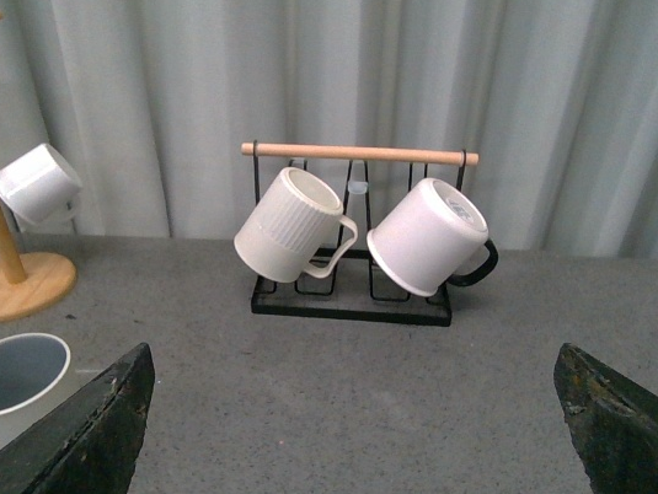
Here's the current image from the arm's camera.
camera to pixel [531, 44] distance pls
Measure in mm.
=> Approx. 582 millimeters.
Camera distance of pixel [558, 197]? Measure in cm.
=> Approx. 68.8 centimeters.
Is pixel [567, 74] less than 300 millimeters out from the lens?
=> Nope.
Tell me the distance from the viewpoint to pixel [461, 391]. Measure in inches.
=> Approx. 18.1 inches.
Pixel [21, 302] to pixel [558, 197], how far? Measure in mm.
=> Approx. 698 millimeters.
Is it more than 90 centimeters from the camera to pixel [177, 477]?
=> Nope.
